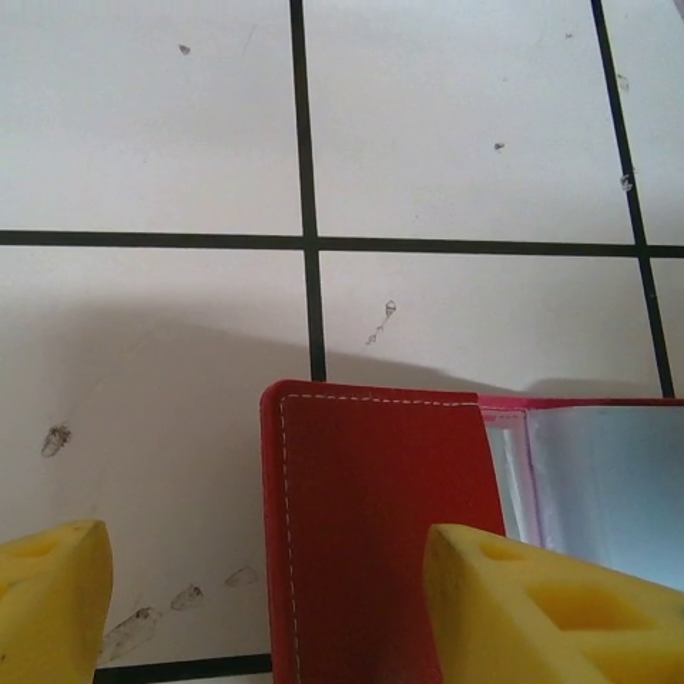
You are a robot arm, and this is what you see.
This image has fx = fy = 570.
1. Is the wallet at pixel 599,480 within a radius of 7 cm around the gripper fingertips? Write 1 for yes and 0 for no.
0
2. Side offset from my fingertips to the red cover at pixel 368,466? Answer in a sentence.
That's 2.0 cm to the right.
